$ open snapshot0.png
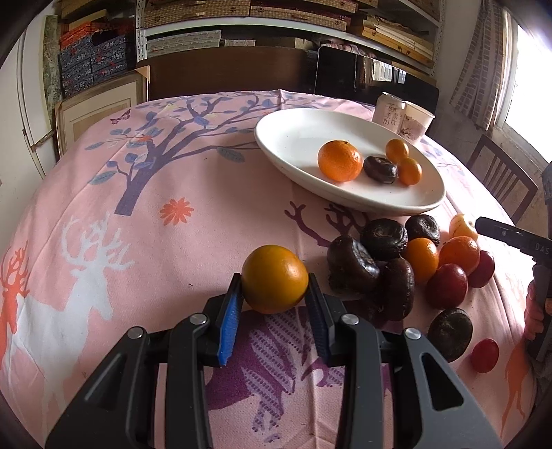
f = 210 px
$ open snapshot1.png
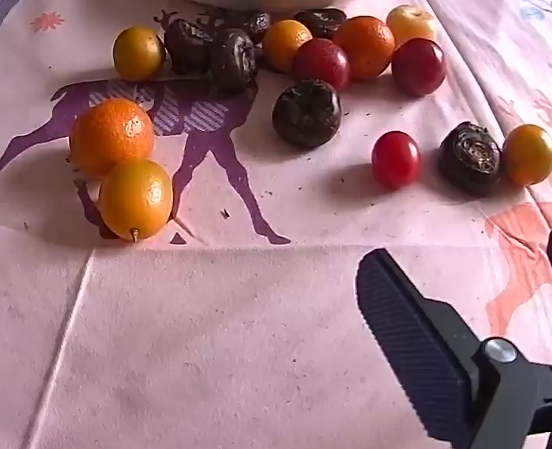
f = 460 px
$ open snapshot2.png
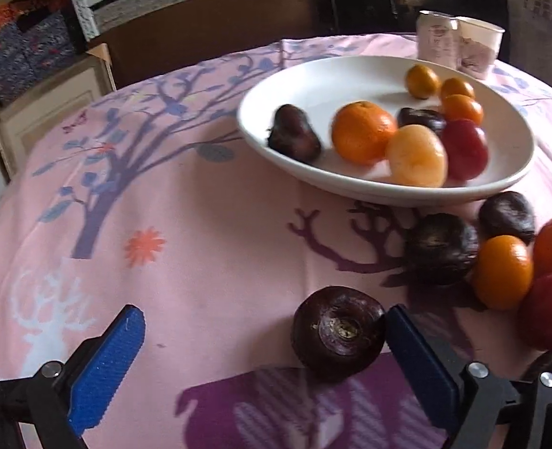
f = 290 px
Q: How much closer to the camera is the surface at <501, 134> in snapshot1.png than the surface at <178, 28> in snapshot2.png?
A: 57.3 centimetres.
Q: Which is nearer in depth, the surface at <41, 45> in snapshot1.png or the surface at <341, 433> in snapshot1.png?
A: The surface at <341, 433> in snapshot1.png.
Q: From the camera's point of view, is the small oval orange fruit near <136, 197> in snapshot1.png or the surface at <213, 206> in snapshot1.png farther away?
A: The surface at <213, 206> in snapshot1.png.
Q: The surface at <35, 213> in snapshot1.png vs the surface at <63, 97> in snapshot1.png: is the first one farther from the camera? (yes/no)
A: No.
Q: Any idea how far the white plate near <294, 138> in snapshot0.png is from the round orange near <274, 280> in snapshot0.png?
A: About 23.7 centimetres.
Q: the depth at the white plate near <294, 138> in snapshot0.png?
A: About 27.8 centimetres.
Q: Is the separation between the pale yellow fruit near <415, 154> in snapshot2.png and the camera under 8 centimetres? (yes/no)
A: No.
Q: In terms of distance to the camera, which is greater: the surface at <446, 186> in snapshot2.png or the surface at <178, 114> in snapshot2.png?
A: The surface at <178, 114> in snapshot2.png.
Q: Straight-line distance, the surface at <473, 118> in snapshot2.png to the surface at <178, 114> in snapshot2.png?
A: About 32.0 centimetres.
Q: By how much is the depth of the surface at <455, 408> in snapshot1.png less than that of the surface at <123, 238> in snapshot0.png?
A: 7.6 centimetres.
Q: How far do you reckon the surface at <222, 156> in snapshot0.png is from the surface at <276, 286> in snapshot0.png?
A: About 19.6 centimetres.
